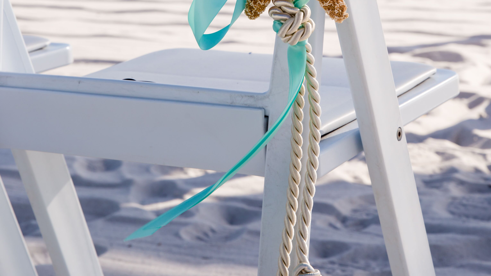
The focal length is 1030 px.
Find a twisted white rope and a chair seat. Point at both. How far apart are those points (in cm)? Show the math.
Twisted white rope: at (291, 35), depth ≈ 80.6 cm
Chair seat: at (258, 80), depth ≈ 108.8 cm
Offset in the image plane ≈ 6.7 cm
Depth offset = 108.8 - 80.6 = 28.2 cm
Distance = sqrt(offset in the image plane^2 + depth offset^2) = sqrt(6.7^2 + 28.2^2) = 29.0 cm
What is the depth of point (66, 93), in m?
0.896
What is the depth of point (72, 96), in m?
0.892
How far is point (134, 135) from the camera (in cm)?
87.8
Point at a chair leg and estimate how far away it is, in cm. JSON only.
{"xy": [80, 275], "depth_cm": 118.4}
